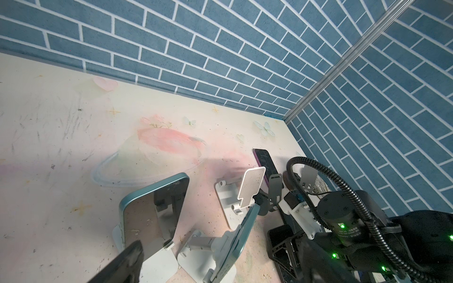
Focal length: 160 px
> Lateral offset direction of the teal phone seen at 154,210 relative to the TCP: left or right?
left
> Project the fingertip-to-teal phone seen at 154,210 vector onto the approach axis: how long is it?
6.6 centimeters
